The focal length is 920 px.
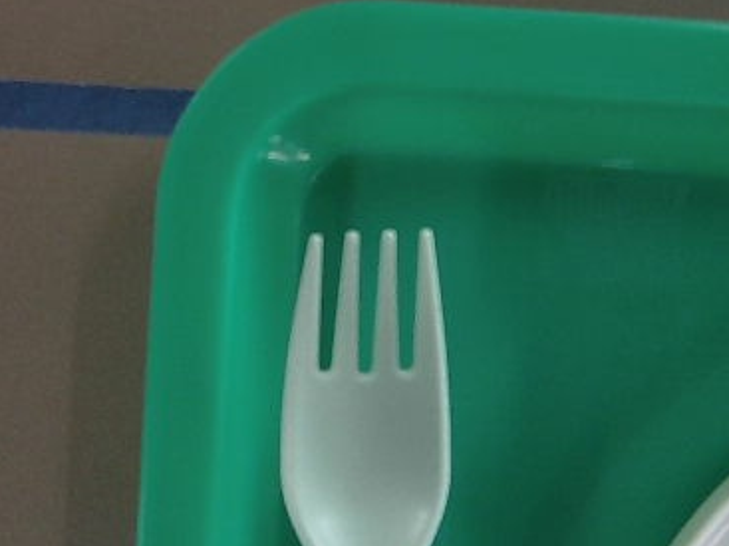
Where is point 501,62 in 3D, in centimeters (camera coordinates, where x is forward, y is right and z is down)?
(15.3, 2.2, -3.5)

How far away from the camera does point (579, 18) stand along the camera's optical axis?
0.502 ft

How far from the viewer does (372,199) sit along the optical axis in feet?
0.602

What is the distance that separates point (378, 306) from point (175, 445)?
4.3cm

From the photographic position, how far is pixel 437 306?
0.559ft

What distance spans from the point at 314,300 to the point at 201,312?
21 millimetres

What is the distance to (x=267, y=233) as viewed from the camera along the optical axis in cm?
17.5

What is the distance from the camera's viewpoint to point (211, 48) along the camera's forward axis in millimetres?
181

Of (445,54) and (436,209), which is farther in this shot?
(436,209)

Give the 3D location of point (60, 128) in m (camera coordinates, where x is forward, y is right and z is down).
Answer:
(0.181, -0.061, -0.029)

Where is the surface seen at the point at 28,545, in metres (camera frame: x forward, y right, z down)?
(0.190, -0.070, 0.057)

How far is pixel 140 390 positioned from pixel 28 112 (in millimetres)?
61

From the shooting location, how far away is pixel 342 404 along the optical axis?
155 mm

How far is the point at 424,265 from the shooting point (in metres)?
0.179

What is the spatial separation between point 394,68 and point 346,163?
0.033m

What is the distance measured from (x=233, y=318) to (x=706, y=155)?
3.83 inches

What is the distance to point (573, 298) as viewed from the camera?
18.9 cm

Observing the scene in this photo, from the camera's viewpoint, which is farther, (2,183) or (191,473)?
(2,183)

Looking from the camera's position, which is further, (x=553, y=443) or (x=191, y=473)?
(x=553, y=443)

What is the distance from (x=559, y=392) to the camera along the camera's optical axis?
0.629 ft

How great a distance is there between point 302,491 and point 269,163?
0.058 meters
